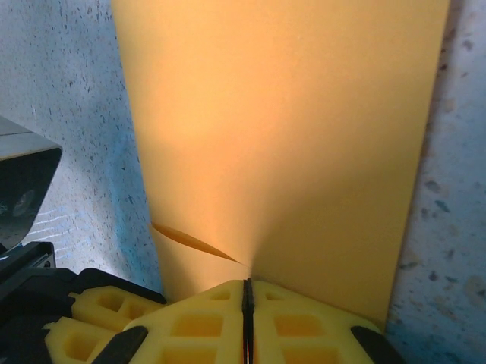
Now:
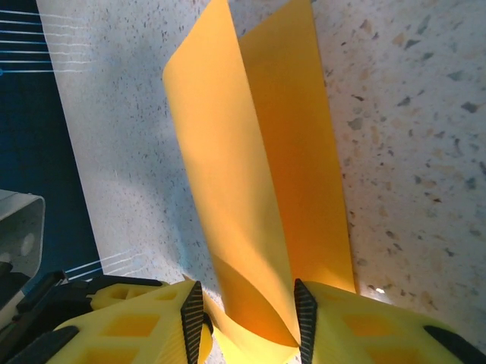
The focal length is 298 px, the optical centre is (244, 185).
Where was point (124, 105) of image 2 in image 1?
[43, 12]
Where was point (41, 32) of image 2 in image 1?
out of view
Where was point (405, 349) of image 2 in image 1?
on the gripper
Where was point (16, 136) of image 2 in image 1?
out of view
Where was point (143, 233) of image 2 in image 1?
[64, 187]
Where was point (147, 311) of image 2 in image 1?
on the gripper
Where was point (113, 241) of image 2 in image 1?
hidden
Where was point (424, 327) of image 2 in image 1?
on the gripper
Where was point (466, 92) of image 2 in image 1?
out of view
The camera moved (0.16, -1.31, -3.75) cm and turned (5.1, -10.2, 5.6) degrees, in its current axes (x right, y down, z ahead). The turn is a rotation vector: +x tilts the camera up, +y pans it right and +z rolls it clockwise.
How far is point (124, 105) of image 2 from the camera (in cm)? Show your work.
Same point in image 1: (43, 12)
Lens distortion: small
Corrected for the turn = (43, 12) rotated by (-5.1, 10.2, -5.6) degrees = (107, 75)
Disparity in y = 75 − 105 = -30 px
Pixels from centre = 75 − 185 = -110 px
Depth = (focal length × move down − pixels from centre × move ahead) ÷ disparity = (298 × (-1.31) − (-110) × (-3.75)) ÷ (-30) = (-390.38 − 412.5) ÷ (-30) = -802.88 ÷ (-30) = 26.8 cm
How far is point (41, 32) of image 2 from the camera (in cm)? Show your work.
Same point in image 1: out of view, so can't triangulate
Depth by eye ≈ 59.5 cm
